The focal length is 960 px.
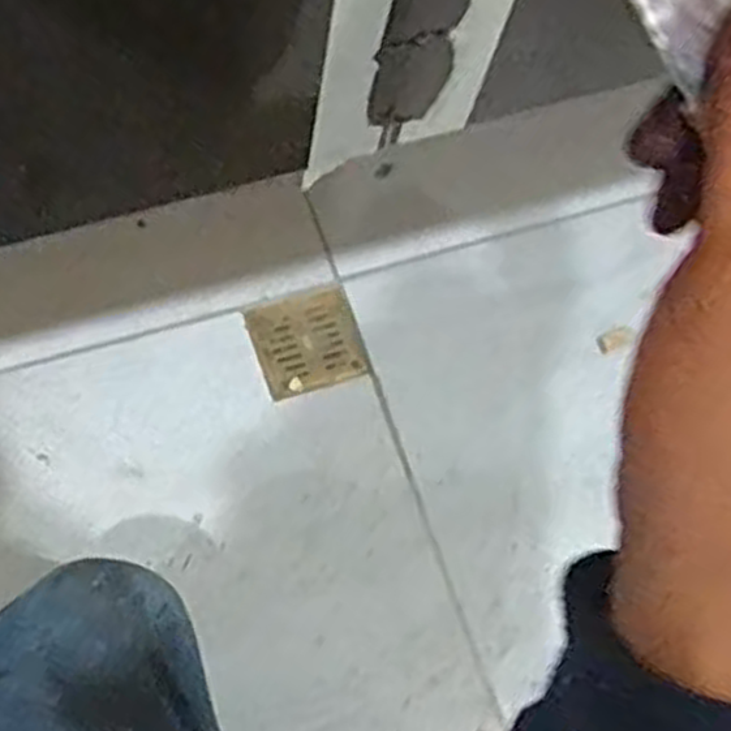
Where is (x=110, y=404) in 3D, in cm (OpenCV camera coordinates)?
(-25.5, 4.1, 92.6)

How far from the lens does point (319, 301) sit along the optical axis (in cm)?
99.9

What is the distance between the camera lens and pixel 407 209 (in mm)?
1121

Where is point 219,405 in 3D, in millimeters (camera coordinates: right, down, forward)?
(-148, 43, 943)

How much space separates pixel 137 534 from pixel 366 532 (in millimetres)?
217

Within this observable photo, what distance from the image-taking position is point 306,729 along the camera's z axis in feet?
2.729

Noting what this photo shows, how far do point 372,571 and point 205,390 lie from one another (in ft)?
0.792

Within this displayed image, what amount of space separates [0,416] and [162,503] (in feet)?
0.598

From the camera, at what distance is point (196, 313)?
98.4 cm

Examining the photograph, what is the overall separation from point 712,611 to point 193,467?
74.5cm

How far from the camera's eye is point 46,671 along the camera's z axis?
0.571 m

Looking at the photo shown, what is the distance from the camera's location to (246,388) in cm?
95.2

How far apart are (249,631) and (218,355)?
0.279 meters

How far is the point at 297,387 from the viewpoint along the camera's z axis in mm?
961

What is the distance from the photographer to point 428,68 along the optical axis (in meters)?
0.311

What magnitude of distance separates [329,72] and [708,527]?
0.167m

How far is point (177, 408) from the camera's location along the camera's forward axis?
0.936 meters

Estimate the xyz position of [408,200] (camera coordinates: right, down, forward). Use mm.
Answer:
(40, -178, 1117)
